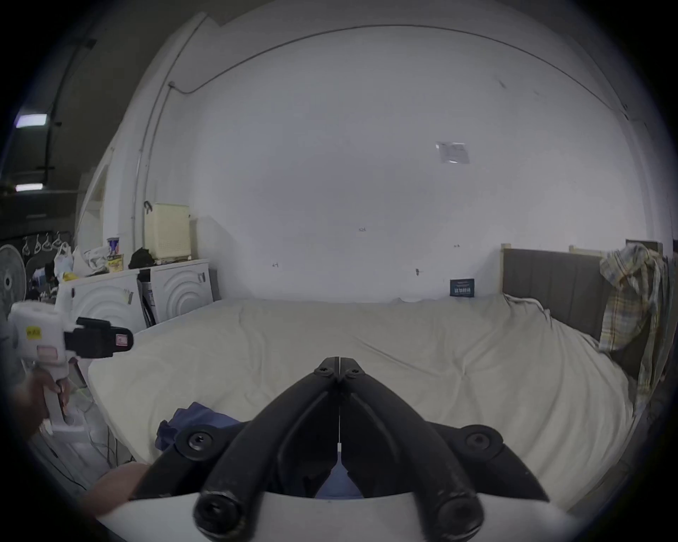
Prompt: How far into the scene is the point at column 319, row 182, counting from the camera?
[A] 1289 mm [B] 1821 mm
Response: A

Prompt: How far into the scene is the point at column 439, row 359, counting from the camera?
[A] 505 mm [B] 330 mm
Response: A

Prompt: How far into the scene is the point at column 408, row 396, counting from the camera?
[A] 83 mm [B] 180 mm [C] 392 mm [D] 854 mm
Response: C

